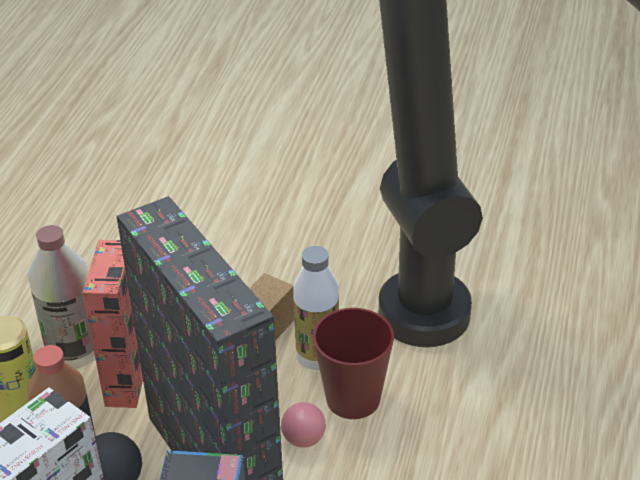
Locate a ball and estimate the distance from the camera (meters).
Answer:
(303, 424), 1.306 meters

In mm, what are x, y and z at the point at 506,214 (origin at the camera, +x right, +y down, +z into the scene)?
(255, -35, 1644)

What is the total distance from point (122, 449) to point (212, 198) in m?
0.508

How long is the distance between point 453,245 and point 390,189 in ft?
0.315

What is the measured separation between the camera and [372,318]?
1.355 meters

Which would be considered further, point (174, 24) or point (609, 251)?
point (174, 24)

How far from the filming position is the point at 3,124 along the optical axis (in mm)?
1829

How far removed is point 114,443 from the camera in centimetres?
126.2

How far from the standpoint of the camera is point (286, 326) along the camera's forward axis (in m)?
1.478

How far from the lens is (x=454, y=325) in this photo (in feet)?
4.717

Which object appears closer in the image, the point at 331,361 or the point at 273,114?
the point at 331,361

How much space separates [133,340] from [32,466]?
0.300m

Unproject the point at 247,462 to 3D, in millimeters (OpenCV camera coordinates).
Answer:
(-70, 216, 1166)

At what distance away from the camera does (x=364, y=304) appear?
1513mm

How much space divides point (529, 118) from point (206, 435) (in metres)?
0.853

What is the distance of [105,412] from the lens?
1.382m

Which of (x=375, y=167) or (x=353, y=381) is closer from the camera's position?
(x=353, y=381)

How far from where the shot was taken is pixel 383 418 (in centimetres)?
136.8
